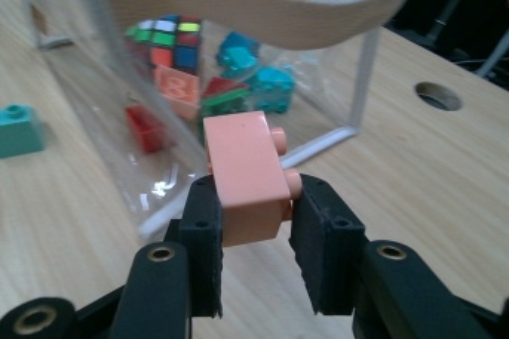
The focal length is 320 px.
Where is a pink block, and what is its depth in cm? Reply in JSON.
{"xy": [258, 188], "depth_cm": 9.2}
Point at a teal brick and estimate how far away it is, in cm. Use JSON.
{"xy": [8, 128], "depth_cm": 20.6}
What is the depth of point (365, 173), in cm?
25.3
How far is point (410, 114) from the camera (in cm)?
31.1
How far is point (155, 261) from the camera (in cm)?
6.7
